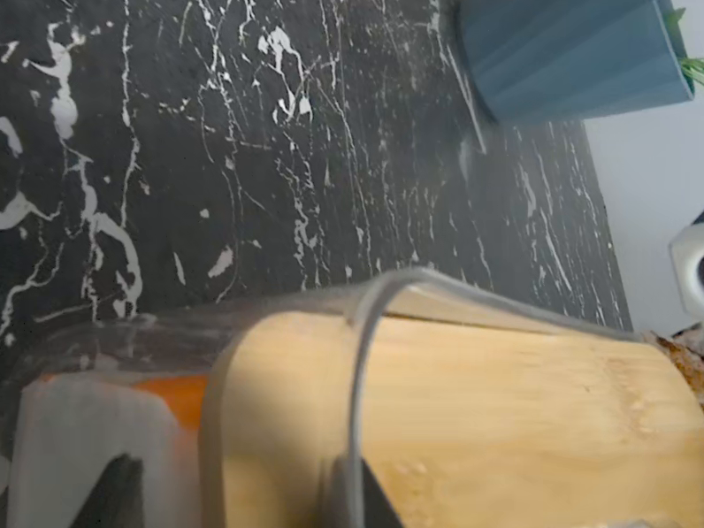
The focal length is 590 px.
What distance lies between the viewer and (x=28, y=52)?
0.151m

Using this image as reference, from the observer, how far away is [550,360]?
0.559 feet

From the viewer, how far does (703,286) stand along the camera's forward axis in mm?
248

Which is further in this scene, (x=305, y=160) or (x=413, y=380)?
(x=305, y=160)

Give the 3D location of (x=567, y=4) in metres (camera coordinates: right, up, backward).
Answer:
(0.135, 0.157, -0.390)

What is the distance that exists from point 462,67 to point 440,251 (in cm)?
15.7

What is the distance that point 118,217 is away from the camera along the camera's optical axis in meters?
0.174

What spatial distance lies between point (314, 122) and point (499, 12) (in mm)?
218

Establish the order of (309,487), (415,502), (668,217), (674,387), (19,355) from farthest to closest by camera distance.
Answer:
(668,217) → (674,387) → (19,355) → (415,502) → (309,487)

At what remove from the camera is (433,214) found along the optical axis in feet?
1.182

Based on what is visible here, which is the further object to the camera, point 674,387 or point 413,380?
point 674,387

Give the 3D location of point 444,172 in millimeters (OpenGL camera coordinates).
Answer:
(55, 56, -385)

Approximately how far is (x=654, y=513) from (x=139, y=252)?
0.156m

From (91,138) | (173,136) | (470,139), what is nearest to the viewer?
(91,138)

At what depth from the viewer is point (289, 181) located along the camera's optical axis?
0.816ft

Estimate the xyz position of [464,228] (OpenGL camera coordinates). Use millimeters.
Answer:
(68, 24, -397)

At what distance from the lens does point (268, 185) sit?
0.237 metres

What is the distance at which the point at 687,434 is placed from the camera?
0.214 meters

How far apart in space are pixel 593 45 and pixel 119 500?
392 mm

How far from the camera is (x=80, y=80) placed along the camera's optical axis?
166mm

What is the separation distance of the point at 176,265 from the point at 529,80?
1.049ft

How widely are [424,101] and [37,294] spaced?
0.283 meters

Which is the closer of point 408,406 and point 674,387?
point 408,406
